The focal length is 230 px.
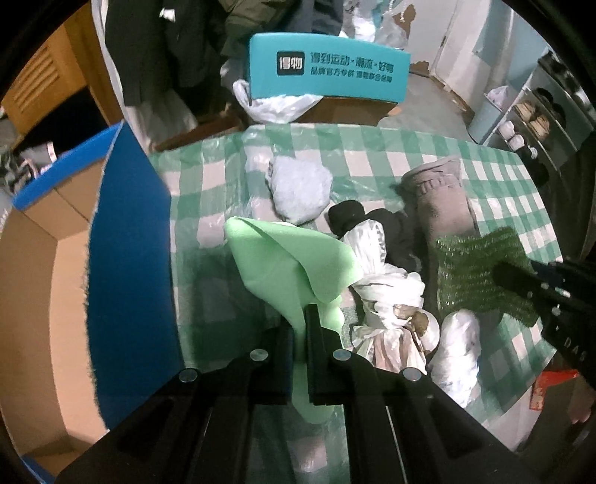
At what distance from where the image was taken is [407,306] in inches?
5.97

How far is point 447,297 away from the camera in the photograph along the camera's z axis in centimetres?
15.4

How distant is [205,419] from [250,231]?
0.308ft

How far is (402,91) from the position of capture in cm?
38.6

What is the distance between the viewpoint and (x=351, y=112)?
44.2cm

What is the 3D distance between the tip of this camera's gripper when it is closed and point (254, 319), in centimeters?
5.3

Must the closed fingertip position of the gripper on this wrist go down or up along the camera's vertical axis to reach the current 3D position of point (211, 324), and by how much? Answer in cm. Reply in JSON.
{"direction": "down", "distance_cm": 2.7}

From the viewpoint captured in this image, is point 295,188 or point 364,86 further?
point 364,86

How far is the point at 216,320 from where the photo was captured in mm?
174

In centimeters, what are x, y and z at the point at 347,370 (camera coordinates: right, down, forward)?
(1.7, 4.1, 7.0)

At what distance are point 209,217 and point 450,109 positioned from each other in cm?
161.2

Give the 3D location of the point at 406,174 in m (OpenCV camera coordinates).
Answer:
(0.114, -0.080, 0.209)

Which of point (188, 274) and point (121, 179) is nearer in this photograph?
point (121, 179)

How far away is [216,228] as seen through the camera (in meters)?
0.202

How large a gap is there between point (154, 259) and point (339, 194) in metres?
0.187

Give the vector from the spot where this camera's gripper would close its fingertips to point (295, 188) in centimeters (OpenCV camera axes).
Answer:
(-0.1, -8.3, 4.0)

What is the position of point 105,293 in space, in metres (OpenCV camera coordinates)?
(-0.098, 0.022, 0.086)

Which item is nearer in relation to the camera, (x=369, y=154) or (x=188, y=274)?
(x=188, y=274)

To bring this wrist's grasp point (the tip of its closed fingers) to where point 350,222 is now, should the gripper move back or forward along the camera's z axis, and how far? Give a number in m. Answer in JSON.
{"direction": "forward", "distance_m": 0.056}

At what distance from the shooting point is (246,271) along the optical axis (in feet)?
0.398

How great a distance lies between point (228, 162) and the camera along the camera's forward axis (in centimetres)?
22.7

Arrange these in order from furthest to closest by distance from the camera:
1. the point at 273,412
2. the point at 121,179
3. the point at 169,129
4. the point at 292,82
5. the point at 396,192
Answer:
the point at 169,129 → the point at 292,82 → the point at 396,192 → the point at 273,412 → the point at 121,179

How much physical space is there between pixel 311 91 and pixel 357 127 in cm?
19.7

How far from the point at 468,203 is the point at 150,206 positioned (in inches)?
12.09

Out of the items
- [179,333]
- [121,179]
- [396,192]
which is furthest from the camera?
[396,192]

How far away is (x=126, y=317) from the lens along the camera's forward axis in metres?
0.100

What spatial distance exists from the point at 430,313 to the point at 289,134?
0.231 meters
